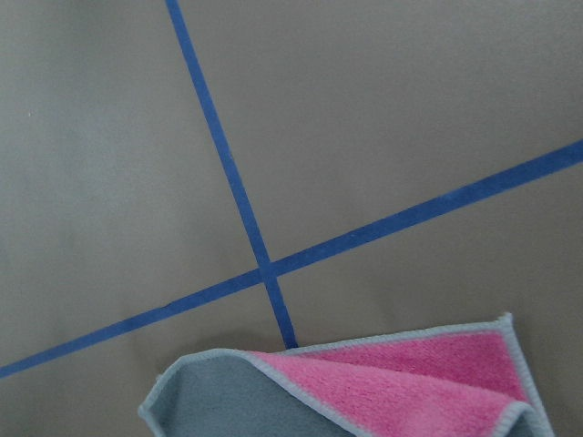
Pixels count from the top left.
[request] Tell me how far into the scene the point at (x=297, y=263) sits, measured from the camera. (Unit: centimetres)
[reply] Approximately 26.9 cm.
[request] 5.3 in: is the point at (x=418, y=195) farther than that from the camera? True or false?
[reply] True.
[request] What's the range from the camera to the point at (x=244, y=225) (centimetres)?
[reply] About 28.7 cm.
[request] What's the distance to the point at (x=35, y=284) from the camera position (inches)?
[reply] Around 15.4 in.
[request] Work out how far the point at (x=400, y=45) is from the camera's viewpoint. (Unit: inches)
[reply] Its depth is about 9.4 in.
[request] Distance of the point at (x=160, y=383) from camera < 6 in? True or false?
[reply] False.
